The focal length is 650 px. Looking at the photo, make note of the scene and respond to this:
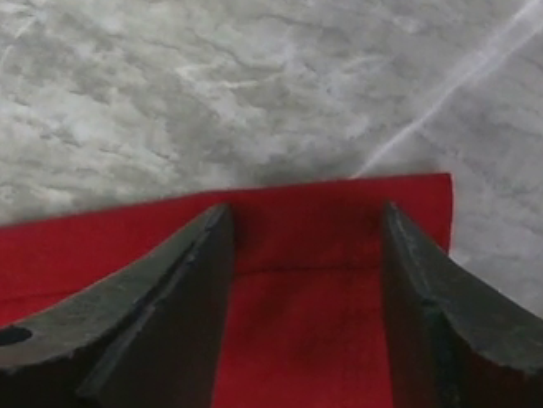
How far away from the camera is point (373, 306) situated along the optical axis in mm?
164

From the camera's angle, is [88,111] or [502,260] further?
[502,260]

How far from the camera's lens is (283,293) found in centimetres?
16.3

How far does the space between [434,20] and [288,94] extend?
1.49 inches

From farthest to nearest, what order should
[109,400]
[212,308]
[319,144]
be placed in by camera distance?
[319,144]
[212,308]
[109,400]

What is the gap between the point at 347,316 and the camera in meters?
0.165

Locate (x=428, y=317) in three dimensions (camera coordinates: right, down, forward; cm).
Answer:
(2.0, 1.4, 8.3)

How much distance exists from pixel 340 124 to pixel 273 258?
0.036 metres

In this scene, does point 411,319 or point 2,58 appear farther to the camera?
point 2,58

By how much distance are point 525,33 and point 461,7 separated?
18 mm

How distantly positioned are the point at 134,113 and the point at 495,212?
92 mm

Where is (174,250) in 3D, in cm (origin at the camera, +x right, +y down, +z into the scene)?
(-1.7, 0.8, 11.5)

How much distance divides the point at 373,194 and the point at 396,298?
47 mm

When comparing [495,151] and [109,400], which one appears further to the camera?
[495,151]

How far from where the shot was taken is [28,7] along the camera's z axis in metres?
0.134

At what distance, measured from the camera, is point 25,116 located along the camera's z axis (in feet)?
0.465

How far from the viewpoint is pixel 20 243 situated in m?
0.150

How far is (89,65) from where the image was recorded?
5.48 inches

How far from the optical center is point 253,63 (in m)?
0.143

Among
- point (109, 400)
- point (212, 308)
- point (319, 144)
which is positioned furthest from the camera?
point (319, 144)

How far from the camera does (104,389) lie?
2.78 inches

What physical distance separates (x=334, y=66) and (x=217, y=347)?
0.065 meters

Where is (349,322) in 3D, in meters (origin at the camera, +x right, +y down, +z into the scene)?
(0.020, 0.029, 0.166)
